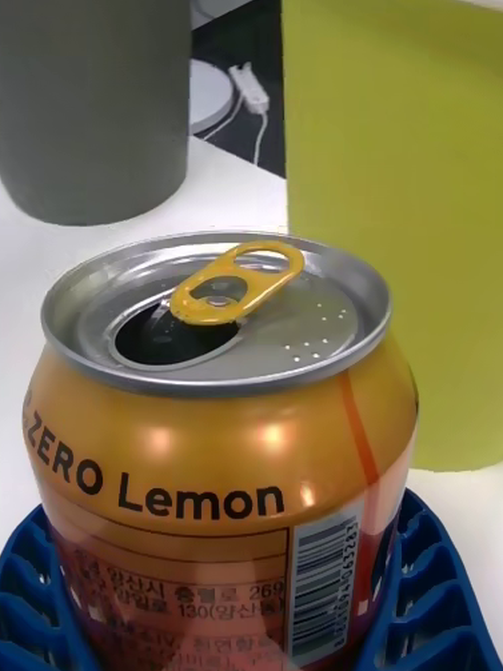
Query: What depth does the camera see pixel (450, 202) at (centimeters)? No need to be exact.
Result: approx. 15 cm
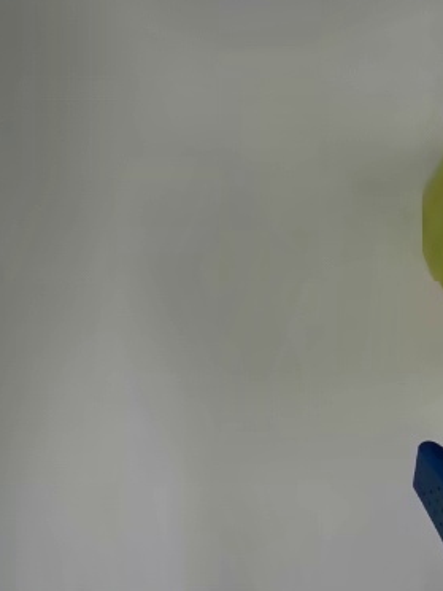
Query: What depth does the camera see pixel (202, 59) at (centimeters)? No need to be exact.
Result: approx. 46 cm
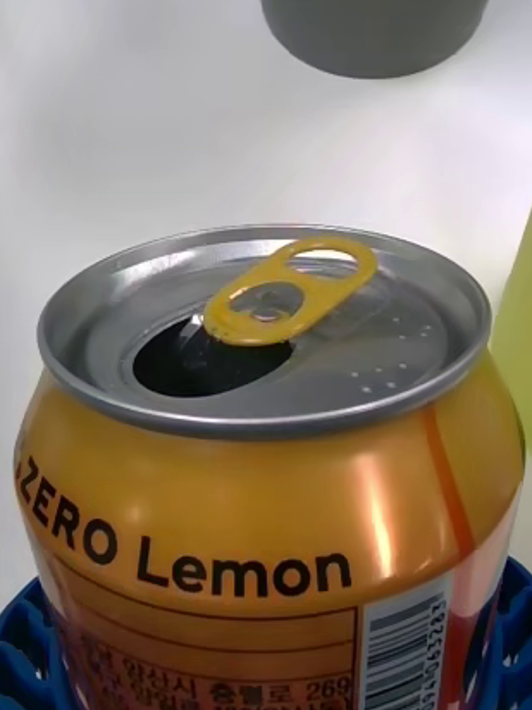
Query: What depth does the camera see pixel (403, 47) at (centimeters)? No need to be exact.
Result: approx. 41 cm
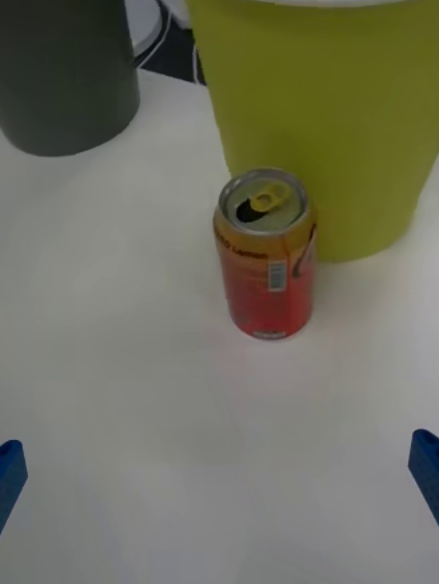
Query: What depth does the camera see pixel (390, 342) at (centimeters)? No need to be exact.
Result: approx. 38 cm
